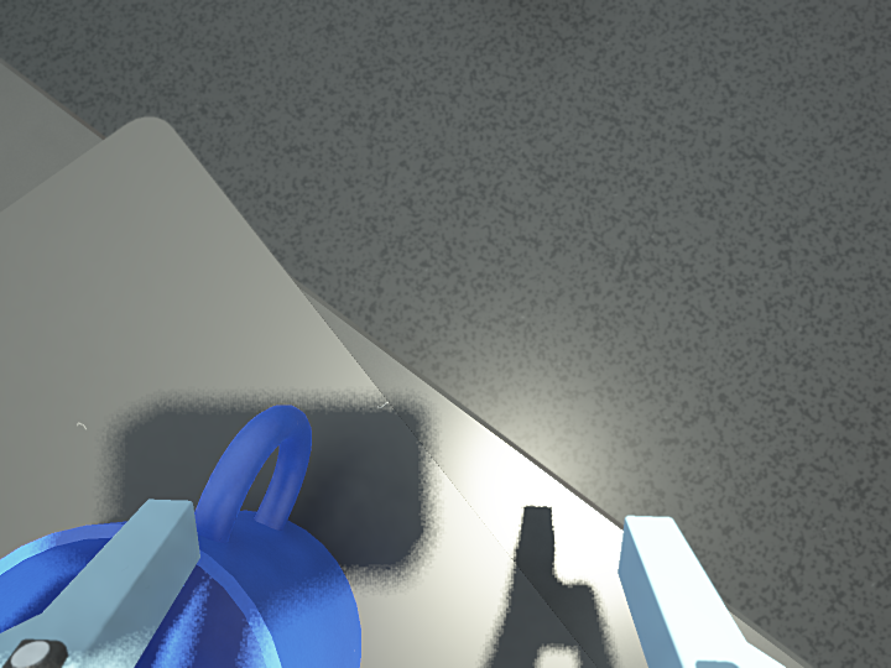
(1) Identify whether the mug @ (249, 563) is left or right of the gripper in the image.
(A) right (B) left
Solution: B
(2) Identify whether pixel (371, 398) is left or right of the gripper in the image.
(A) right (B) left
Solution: B
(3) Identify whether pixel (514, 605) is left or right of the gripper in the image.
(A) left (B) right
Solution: B
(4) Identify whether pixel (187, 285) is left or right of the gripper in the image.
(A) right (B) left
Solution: B
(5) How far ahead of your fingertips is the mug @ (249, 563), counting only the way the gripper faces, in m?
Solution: 0.014 metres
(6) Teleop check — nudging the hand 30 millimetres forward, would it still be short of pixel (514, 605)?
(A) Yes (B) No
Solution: A
